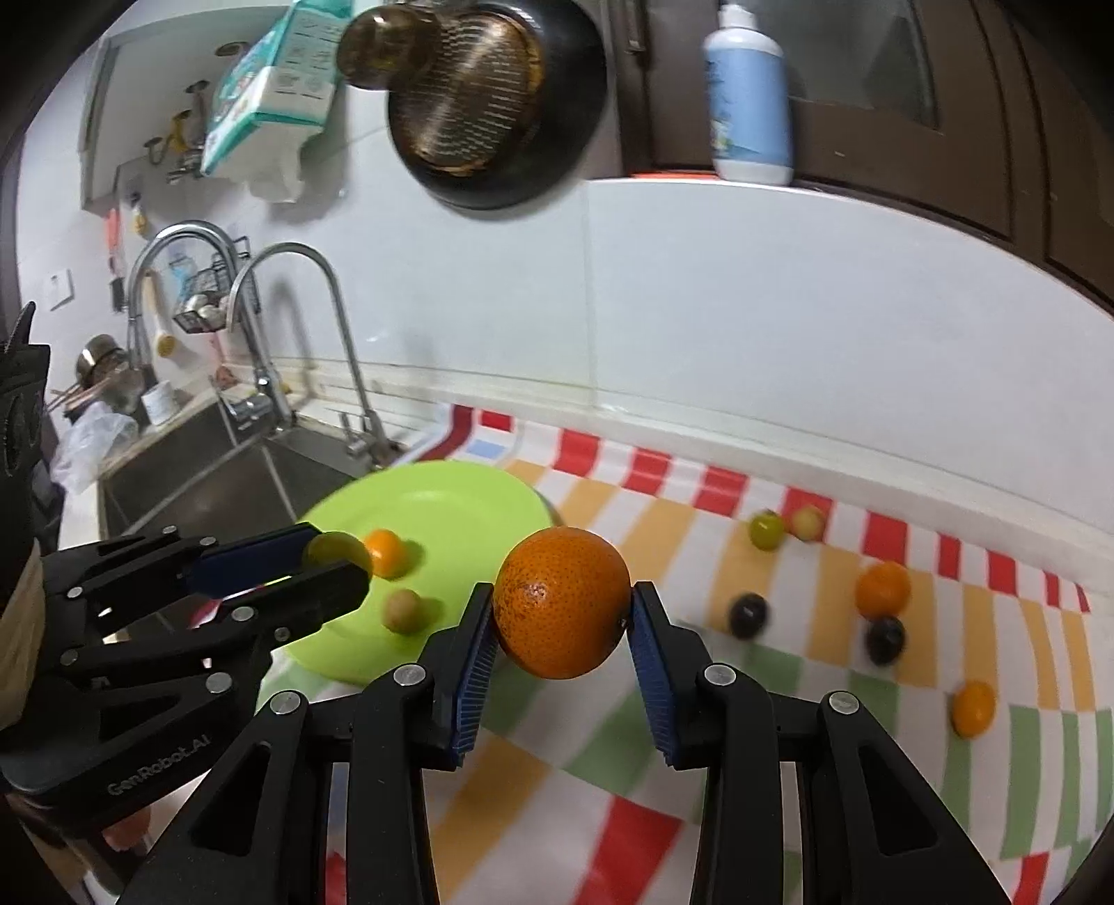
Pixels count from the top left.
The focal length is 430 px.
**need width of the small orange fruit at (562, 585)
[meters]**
Around 0.034m.

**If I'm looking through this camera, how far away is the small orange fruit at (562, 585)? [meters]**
Around 0.100m.

